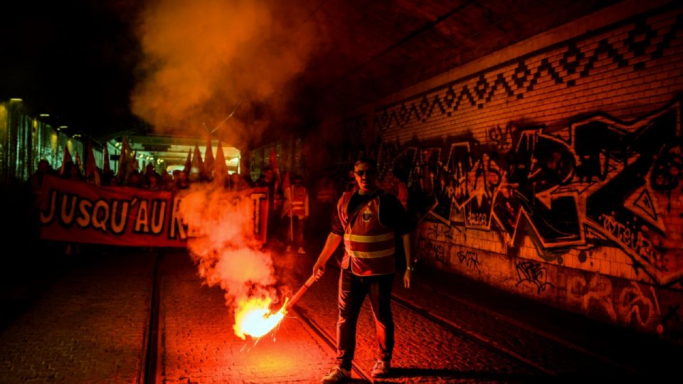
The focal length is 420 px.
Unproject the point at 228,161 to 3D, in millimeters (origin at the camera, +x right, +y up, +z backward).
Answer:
(-11698, 3211, -43844)

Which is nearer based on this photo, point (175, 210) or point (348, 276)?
point (348, 276)

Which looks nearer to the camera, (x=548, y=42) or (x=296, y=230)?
(x=548, y=42)

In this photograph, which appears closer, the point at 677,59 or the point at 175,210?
the point at 677,59

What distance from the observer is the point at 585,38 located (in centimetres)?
671

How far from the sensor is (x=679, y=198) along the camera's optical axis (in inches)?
213

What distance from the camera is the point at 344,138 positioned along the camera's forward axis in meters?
16.1

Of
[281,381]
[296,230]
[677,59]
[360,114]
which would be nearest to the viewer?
[281,381]

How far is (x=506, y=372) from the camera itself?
439cm

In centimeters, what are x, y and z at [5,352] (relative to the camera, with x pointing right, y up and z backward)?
(-355, -169, -446)

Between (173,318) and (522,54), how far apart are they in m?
7.46

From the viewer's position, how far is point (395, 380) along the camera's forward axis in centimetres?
409

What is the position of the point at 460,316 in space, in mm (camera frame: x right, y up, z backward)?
(1813, -1889, -6430)

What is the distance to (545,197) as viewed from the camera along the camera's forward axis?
24.0ft

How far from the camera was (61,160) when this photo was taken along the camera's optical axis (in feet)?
58.4

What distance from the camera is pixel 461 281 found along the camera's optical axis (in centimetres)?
894

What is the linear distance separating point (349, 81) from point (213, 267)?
25.4ft

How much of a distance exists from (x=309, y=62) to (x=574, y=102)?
892 cm

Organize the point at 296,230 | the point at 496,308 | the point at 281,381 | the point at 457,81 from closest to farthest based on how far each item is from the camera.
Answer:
the point at 281,381 < the point at 496,308 < the point at 457,81 < the point at 296,230

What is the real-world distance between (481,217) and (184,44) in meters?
8.75

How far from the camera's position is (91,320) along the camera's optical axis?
5.58 m

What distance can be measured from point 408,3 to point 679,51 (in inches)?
198

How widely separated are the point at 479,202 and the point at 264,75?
9.57 m
